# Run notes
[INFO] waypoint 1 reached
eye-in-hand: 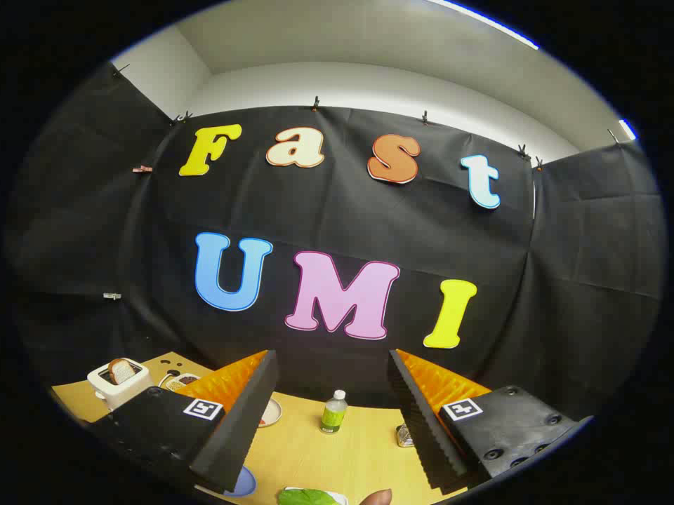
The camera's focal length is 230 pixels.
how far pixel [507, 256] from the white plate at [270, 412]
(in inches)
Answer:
42.7 in.
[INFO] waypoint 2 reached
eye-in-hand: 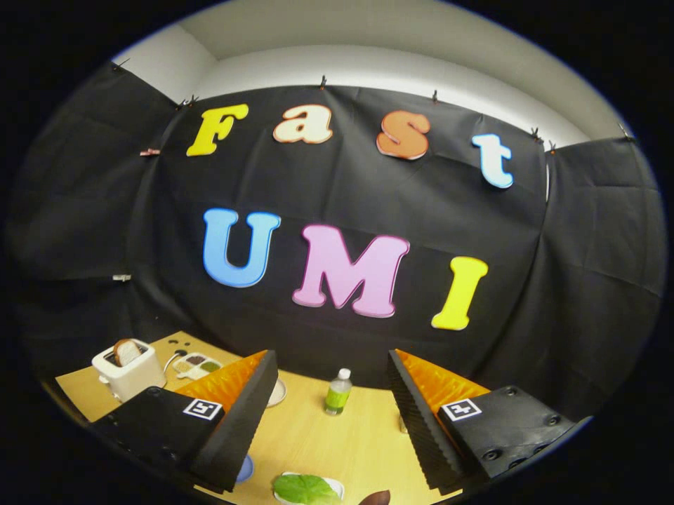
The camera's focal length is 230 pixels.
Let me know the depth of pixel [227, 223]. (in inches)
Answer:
31.4 in.
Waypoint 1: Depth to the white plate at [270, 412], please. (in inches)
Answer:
21.2 in.
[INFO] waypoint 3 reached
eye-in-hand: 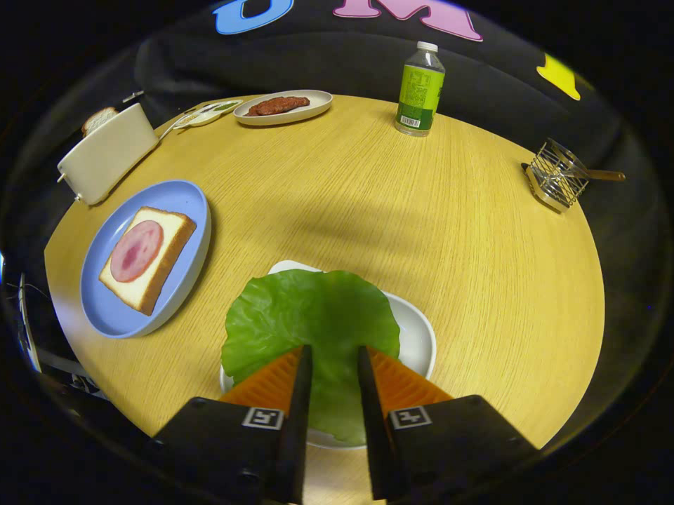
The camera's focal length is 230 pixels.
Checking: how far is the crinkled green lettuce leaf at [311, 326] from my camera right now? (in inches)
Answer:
5.7 in.
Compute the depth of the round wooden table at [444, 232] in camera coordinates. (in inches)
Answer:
8.3 in.
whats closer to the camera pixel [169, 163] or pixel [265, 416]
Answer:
Pixel [265, 416].
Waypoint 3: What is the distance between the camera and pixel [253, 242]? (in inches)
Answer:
8.5 in.
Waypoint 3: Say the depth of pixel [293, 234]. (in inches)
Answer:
8.6 in.
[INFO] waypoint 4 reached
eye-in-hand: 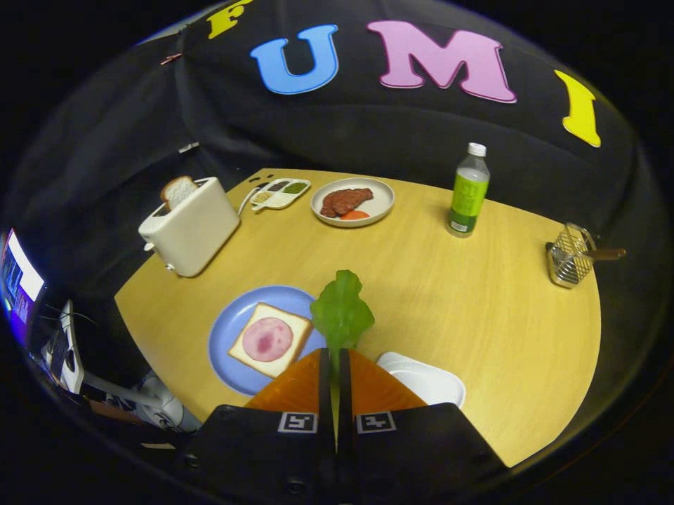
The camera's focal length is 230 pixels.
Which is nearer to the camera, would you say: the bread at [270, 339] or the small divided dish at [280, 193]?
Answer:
The bread.
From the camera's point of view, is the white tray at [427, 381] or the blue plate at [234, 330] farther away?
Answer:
The blue plate.
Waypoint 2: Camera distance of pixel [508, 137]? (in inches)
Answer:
27.1 in.
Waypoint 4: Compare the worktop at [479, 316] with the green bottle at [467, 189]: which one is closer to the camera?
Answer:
The worktop.
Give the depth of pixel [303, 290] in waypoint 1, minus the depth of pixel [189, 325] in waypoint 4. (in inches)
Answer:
15.3 in.
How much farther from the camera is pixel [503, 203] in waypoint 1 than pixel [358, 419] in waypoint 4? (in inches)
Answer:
27.8 in.
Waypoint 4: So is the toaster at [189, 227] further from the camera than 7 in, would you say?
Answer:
Yes.
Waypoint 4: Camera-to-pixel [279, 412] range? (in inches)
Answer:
2.5 in.
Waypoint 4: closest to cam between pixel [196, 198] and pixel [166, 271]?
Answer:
Pixel [196, 198].
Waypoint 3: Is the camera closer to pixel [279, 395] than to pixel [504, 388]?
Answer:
Yes.
